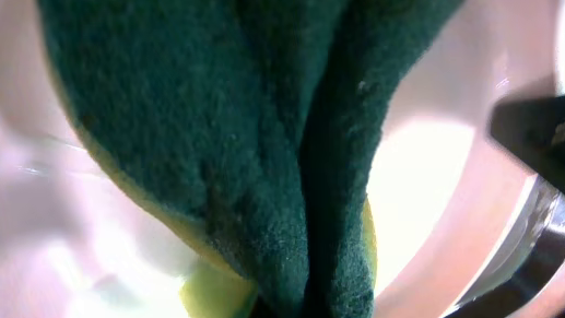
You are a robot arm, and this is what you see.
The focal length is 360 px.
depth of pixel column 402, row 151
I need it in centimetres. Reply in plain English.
The z-distance from the camera to pixel column 402, row 151 is 15 cm.
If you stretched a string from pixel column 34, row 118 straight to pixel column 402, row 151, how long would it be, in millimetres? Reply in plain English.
Straight-line distance, pixel column 34, row 118 to pixel column 402, row 151: 125 mm.
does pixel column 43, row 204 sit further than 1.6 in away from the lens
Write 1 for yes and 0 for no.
1
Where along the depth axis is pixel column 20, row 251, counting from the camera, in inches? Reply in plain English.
Pixel column 20, row 251 is at a depth of 4 in.
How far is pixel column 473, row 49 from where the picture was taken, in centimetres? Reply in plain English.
Pixel column 473, row 49 sits 15 cm from the camera.
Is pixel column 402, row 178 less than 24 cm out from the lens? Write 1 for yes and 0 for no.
1
